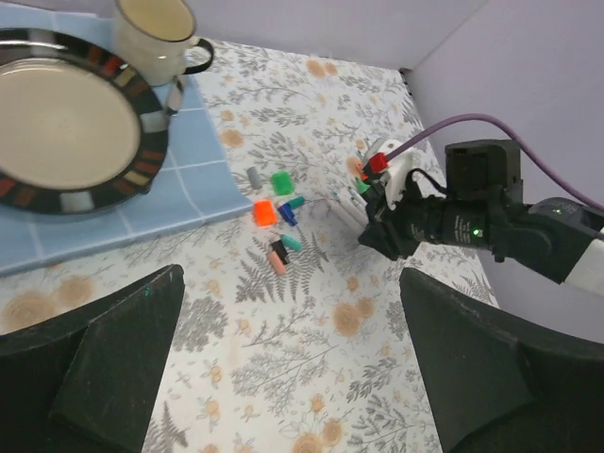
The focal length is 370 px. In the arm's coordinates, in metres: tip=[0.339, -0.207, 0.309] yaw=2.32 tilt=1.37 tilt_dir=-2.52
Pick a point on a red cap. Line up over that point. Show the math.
Red cap: pixel (378, 164)
Where the gripper would land: (142, 355)
Gap right in the image ~ 0.182 m
Gap up in the image ~ 0.198 m
Image right, in the arm's axes = (cos(yaw), sin(yaw)) = (cos(2.32), sin(2.32)) = (-0.681, 0.732)
Image up, in the arm's axes = (-sin(yaw), cos(yaw)) = (-0.732, -0.681)
Move = gap right * image right + gap up * image up = 0.182 * (-0.681, 0.732) + 0.198 * (-0.732, -0.681) = (-0.269, -0.002) m
Goal = tip + move = (0.339, -0.207) + (-0.269, -0.002) = (0.070, -0.209) m
Length of the move = sqrt((-0.269)**2 + (-0.002)**2) = 0.269 m
Lined up before the move (within 0.02 m)? 0.269 >= 0.02, so no
